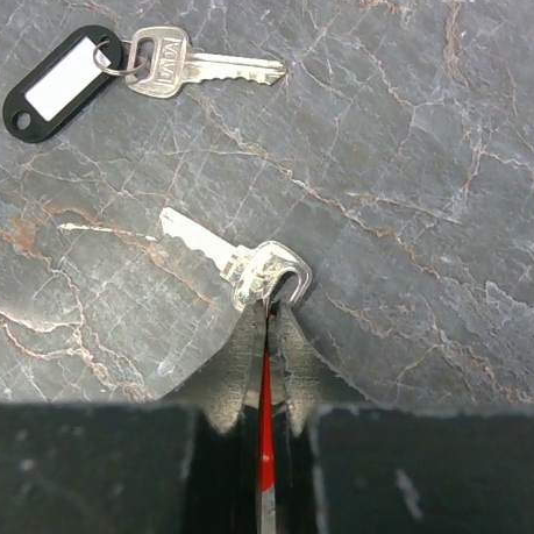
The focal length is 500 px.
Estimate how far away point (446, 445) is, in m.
0.032
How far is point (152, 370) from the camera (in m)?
0.158
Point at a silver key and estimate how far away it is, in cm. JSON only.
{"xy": [182, 65], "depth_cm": 16.7}
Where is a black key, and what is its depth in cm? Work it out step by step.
Position in the image: (61, 85)
Opposite edges: (10, 133), (115, 35)
Apparent size = √((115 - 10)² + (133 - 35)²) = 144 px
True size ≈ 4.8 cm
Depth = focal length · true size / apparent size = 500 · 4.8 / 144 = 16.7 cm
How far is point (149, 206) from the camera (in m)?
0.164
